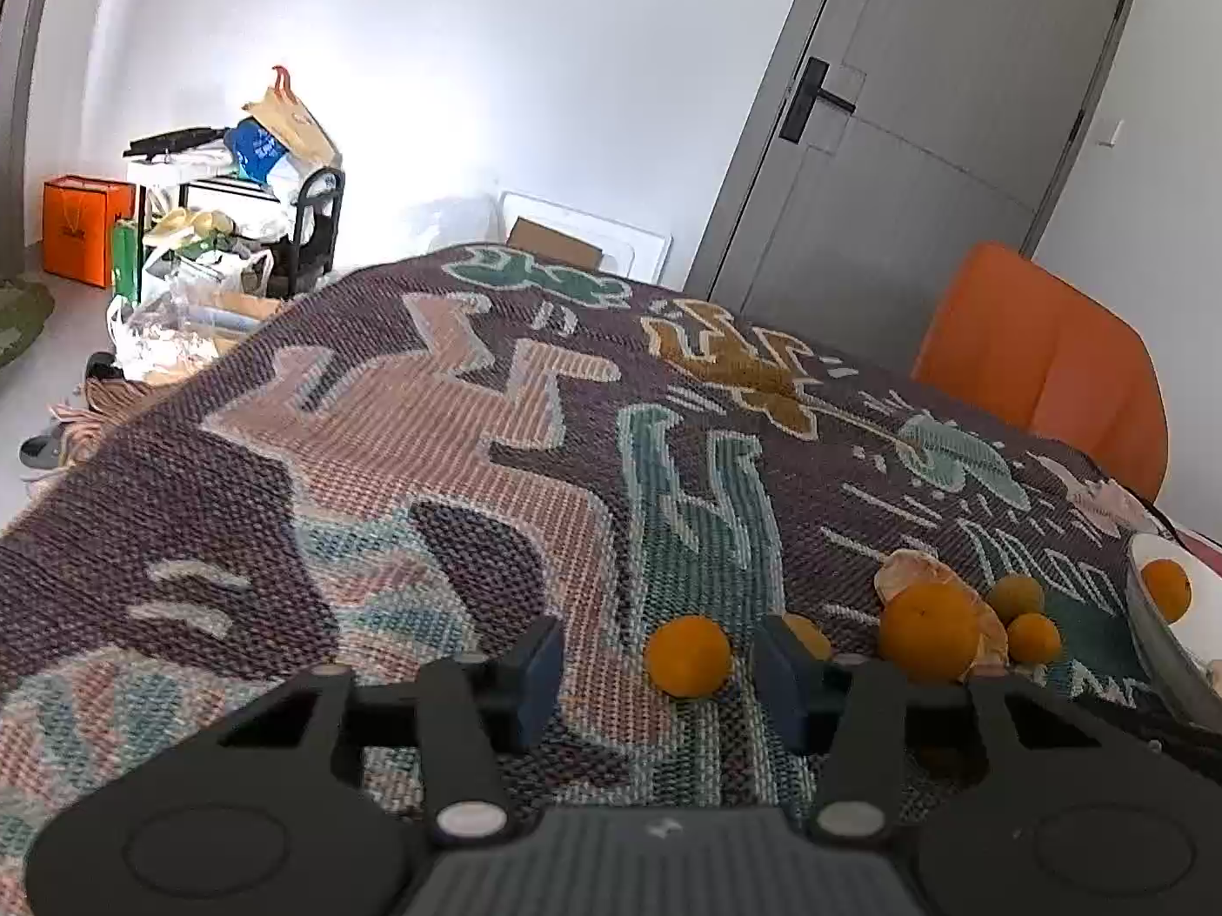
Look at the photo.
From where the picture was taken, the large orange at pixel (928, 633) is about 0.21 meters away.
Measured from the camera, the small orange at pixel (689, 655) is 0.18 meters away.
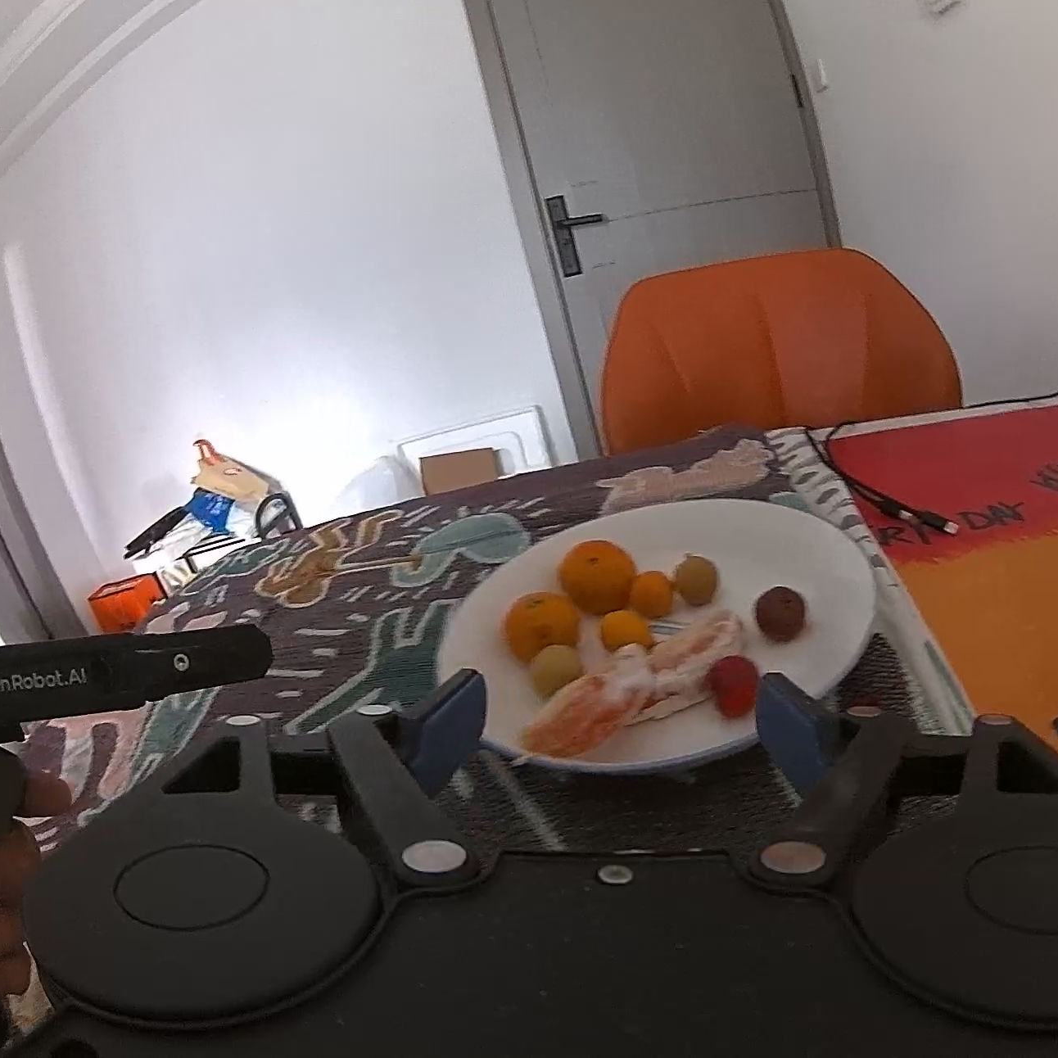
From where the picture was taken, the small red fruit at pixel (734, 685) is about 0.24 meters away.
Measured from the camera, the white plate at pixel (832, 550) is 0.29 meters away.
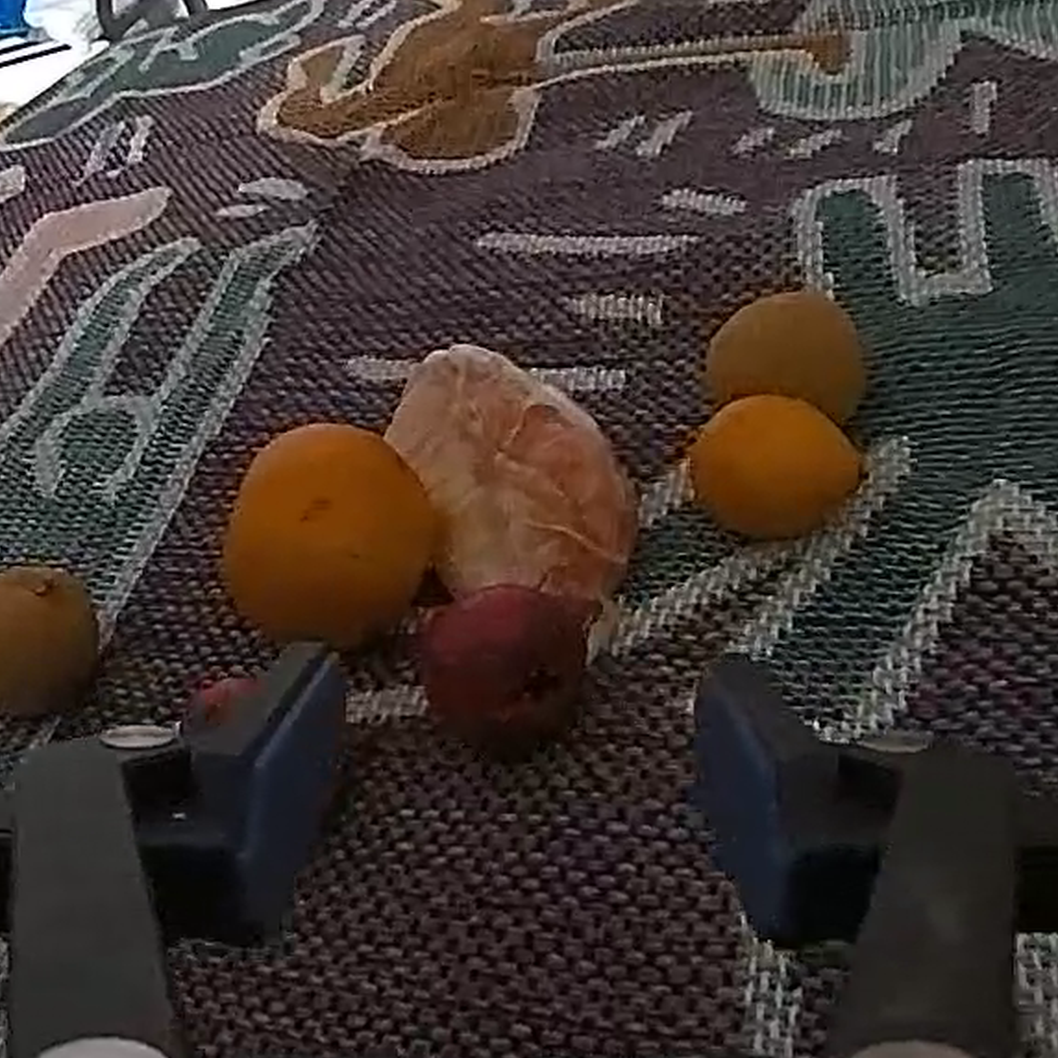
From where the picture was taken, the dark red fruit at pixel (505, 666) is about 0.20 meters away.
